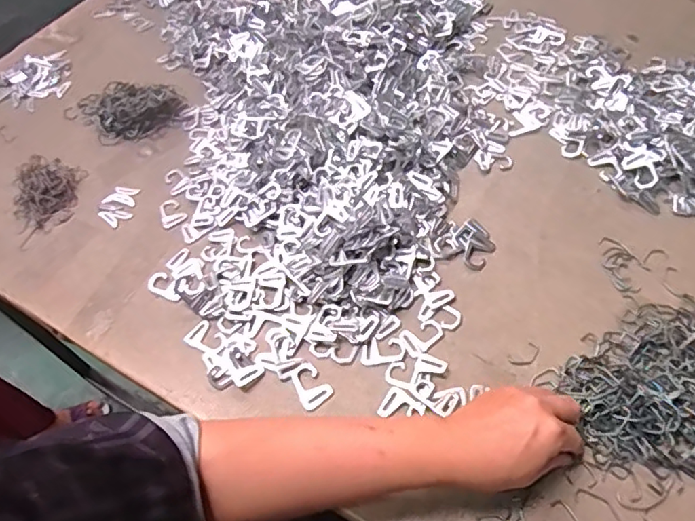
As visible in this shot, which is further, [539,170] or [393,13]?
[393,13]

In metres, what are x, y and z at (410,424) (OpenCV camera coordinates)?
(0.048, 0.123, 0.398)

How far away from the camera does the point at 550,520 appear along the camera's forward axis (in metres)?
0.424

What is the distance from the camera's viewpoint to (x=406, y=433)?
1.287 ft

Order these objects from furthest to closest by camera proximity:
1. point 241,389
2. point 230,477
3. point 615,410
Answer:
point 241,389
point 615,410
point 230,477

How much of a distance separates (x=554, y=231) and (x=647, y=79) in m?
0.302

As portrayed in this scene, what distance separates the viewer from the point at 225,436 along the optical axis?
37.6cm

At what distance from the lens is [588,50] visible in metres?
0.778

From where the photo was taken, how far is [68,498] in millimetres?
267

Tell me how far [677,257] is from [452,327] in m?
0.254

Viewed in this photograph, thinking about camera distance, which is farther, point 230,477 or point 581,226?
point 581,226

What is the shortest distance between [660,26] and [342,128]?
0.542 m

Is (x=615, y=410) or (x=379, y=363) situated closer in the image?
(x=615, y=410)

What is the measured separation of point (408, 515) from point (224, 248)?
345 mm

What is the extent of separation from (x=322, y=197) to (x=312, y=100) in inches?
6.16

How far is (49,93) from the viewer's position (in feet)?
2.783

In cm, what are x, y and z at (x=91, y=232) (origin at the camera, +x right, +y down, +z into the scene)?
(-31.6, -3.5, 65.3)

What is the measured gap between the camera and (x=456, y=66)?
76.8 cm

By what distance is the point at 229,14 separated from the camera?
0.850 m

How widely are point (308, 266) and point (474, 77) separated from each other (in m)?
0.402

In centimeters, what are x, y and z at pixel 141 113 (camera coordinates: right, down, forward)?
(-29.2, -20.8, 74.9)

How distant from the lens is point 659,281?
541 millimetres

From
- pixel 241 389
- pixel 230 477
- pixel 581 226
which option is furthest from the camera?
pixel 581 226
